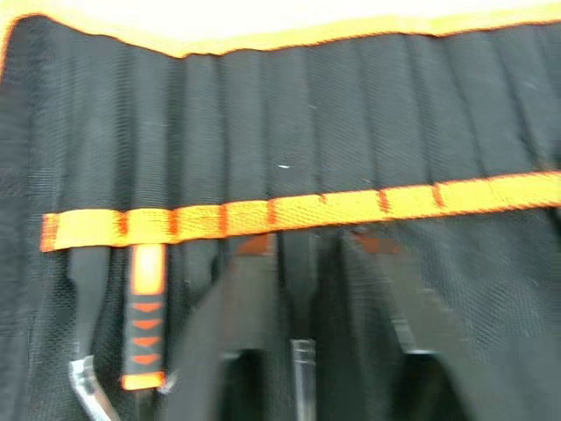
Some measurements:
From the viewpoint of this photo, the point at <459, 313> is 92 mm away.
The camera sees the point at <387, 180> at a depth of 102 mm.
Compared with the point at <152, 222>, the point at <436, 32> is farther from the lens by 22 mm.
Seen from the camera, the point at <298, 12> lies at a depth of 120 mm.
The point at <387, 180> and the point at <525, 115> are 50 mm apart.
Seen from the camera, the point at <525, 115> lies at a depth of 106 mm.
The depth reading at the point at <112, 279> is 94 mm.
